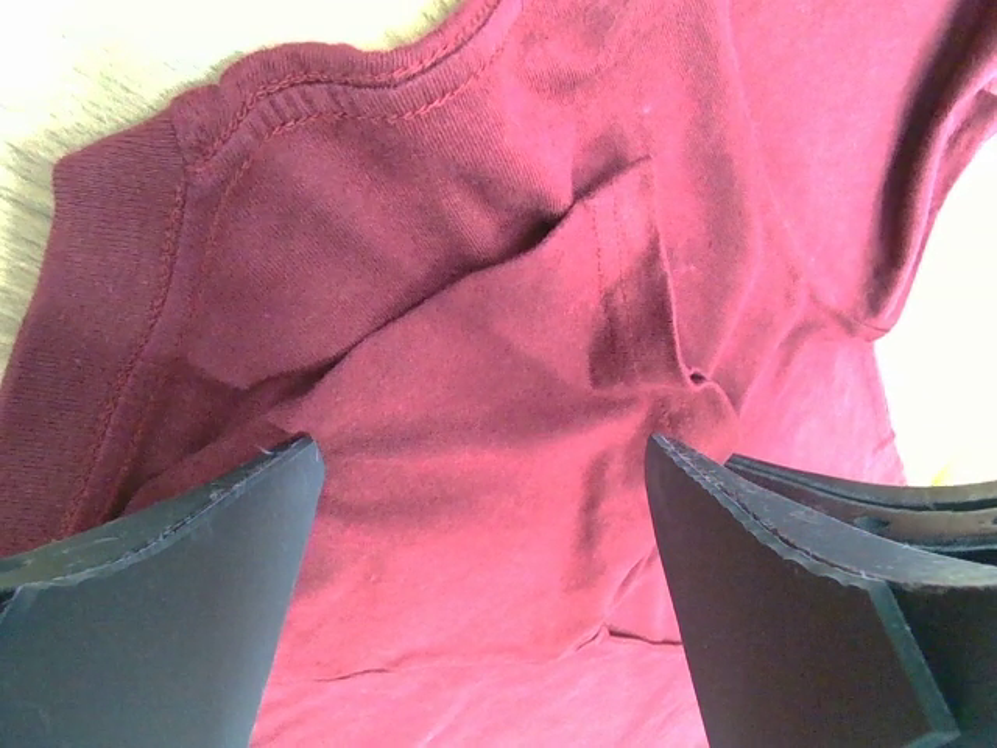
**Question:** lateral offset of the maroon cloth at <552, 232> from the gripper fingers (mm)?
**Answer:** Right by 19 mm.

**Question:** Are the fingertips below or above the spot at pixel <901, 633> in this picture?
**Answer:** Above.

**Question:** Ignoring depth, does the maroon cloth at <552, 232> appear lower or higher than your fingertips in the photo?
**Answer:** Higher.

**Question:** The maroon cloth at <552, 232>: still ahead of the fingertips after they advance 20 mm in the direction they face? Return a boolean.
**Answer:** True

